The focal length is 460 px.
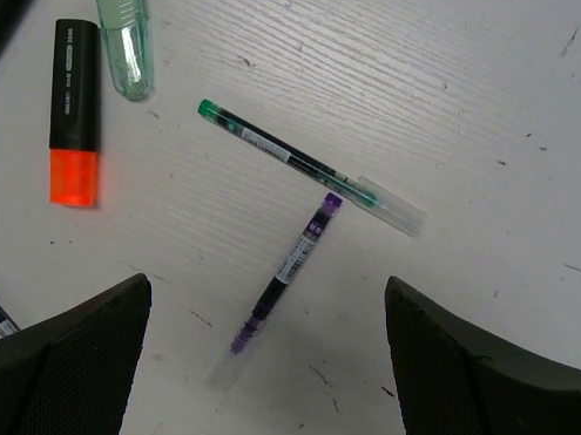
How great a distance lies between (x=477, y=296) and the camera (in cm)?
26.3

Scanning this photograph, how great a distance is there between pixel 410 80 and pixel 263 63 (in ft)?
0.267

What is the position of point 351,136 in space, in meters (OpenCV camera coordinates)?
(0.034, -0.045, 0.259)

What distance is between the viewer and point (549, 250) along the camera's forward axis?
255 mm

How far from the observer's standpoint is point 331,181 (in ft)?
0.848

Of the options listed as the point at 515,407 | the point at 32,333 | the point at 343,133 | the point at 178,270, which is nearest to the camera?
the point at 515,407

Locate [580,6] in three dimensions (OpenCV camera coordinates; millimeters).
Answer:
(149, -108, 239)

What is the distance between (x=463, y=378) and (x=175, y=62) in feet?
0.780

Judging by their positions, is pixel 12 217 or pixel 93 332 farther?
pixel 12 217

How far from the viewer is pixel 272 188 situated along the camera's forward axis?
268 mm

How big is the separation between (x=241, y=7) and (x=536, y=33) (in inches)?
6.23

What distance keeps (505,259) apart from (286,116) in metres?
0.147

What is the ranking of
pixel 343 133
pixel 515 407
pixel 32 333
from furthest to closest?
1. pixel 343 133
2. pixel 32 333
3. pixel 515 407

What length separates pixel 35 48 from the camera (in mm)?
273

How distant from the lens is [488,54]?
24.7 centimetres

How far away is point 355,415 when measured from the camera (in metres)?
0.280

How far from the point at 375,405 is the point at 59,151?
0.241 m

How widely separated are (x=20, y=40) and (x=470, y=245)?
0.950 feet

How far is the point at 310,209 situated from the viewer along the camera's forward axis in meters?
0.267

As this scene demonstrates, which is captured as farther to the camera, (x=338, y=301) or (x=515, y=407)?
(x=338, y=301)

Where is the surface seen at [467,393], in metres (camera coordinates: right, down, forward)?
(0.032, 0.032, 0.081)

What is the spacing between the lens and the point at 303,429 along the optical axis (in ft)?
0.934

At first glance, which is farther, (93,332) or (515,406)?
(93,332)
